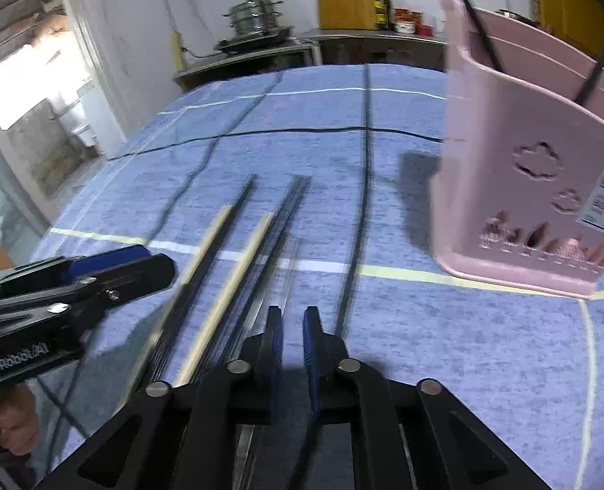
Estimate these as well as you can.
Which object, the point at 445,95 or the point at 129,368, has more distance to the camera?
Options: the point at 129,368 | the point at 445,95
the point at 445,95

The point at 110,413 or the point at 99,88: which one is nearer the camera?
Options: the point at 99,88 | the point at 110,413
the point at 110,413

Determine the distance from the point at 110,413 to the point at 409,370.
Options: 0.365 metres | 0.170 metres | 0.079 metres
0.170 metres

